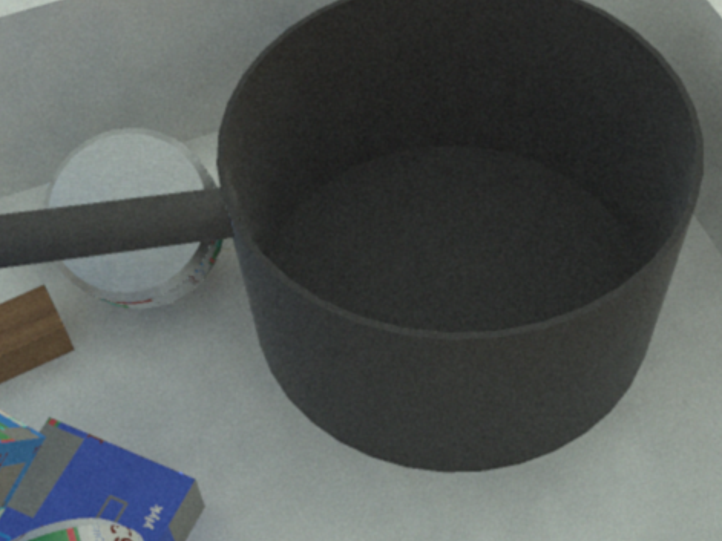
| the block seen at (9, 339) z-depth | 56.9 cm. |
| viewer distance to the spot at (446, 3) | 57.4 cm. |
| the spot at (17, 521) depth | 50.4 cm. |
| depth at the spot at (296, 527) | 52.9 cm. |
| the spot at (249, 209) camera range | 56.6 cm. |
| est. distance the spot at (555, 140) to the spot at (17, 521) | 32.0 cm. |
| measured depth of the spot at (86, 37) | 58.7 cm. |
| camera range to the spot at (555, 140) | 62.1 cm. |
